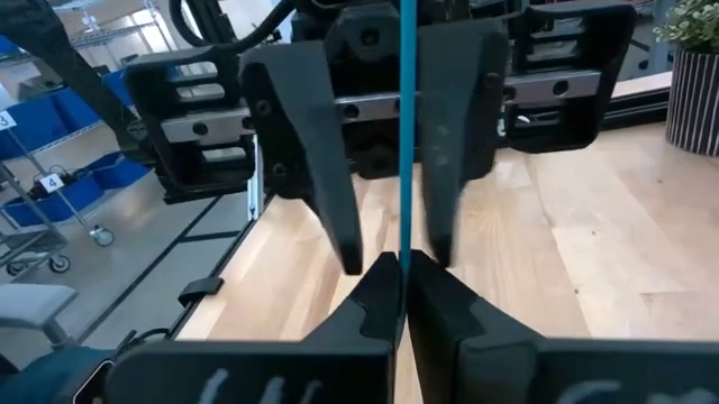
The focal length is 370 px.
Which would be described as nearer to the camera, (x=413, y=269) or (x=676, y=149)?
(x=413, y=269)

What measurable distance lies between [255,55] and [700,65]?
1.562ft

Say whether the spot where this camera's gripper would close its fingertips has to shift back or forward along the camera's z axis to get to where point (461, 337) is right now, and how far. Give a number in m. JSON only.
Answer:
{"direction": "back", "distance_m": 0.050}

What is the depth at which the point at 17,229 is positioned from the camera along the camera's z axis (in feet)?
10.202

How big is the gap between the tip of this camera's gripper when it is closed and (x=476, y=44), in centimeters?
7.4

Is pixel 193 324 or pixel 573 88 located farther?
pixel 193 324

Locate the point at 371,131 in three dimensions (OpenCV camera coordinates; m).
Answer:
(0.004, -0.030, 0.154)

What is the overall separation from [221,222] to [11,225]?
1.925 meters

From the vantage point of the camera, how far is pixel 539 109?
0.155 m

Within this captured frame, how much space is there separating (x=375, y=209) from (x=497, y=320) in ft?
1.520

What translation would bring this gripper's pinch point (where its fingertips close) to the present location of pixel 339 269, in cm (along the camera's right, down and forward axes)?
(-3.6, 6.1, 32.5)

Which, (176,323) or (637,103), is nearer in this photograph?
(176,323)

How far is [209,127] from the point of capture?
0.146m

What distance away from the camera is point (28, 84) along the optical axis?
2.948 meters

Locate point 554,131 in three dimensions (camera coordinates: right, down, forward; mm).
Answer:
(85, -32, 159)

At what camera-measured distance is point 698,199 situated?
1.193 ft

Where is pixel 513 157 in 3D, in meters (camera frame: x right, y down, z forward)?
(0.227, -0.068, 0.537)

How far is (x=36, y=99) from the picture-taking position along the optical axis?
290.6 cm

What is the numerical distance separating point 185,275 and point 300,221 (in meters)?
2.131

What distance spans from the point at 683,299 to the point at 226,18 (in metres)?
0.658

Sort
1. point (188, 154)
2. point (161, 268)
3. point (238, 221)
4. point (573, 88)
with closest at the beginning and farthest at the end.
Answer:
point (573, 88) → point (188, 154) → point (161, 268) → point (238, 221)

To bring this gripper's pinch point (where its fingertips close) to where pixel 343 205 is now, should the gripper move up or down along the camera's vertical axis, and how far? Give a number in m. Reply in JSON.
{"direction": "up", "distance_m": 0.018}

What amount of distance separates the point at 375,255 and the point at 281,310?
12.5 centimetres

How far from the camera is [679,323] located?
0.879 ft

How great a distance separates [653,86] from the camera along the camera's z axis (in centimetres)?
55.5

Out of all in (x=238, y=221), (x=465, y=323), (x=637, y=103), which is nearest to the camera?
(x=465, y=323)

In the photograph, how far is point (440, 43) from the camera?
116 millimetres
